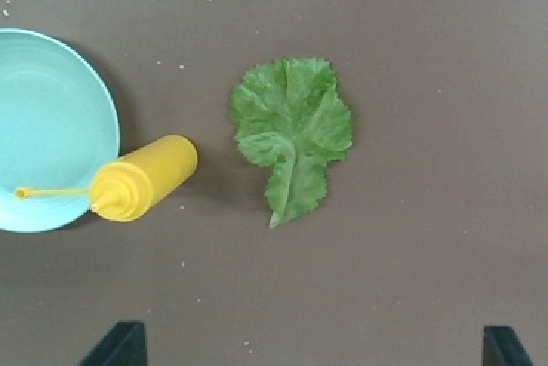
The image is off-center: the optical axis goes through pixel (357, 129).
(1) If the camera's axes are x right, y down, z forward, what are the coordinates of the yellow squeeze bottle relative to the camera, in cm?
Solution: (-16.9, 4.0, 42.9)
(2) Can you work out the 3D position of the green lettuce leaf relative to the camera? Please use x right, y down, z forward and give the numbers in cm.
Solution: (-6.6, -1.3, 55.6)
